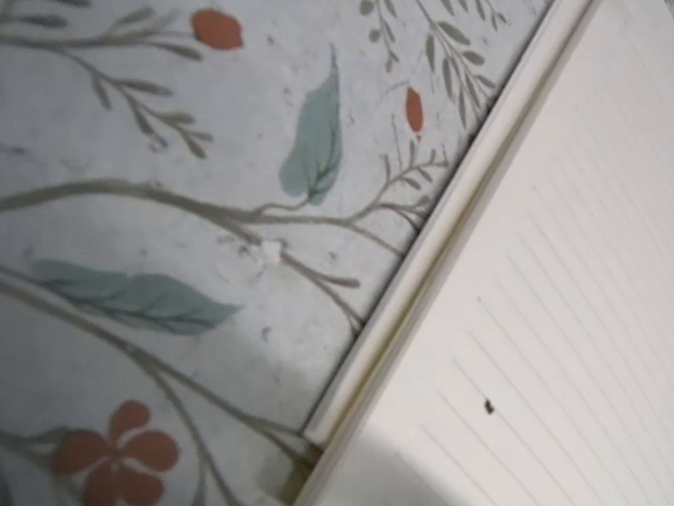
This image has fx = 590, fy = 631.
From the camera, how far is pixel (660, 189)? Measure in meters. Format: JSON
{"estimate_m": 0.208}
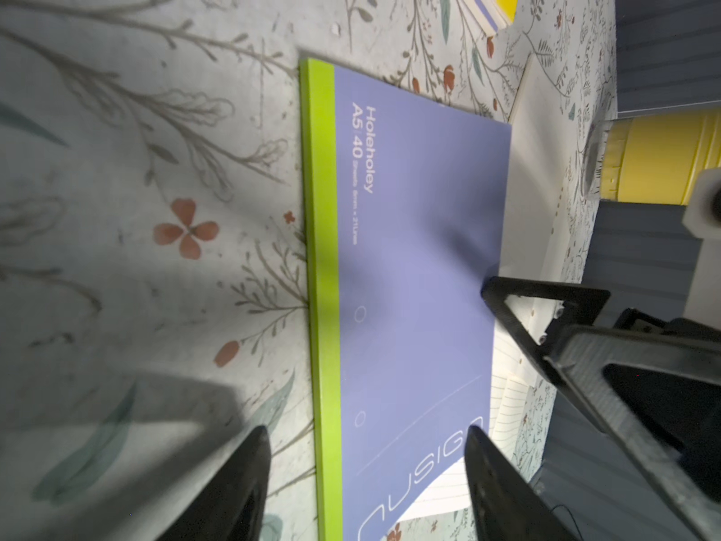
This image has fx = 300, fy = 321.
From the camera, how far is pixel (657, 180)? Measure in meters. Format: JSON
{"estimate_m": 0.387}
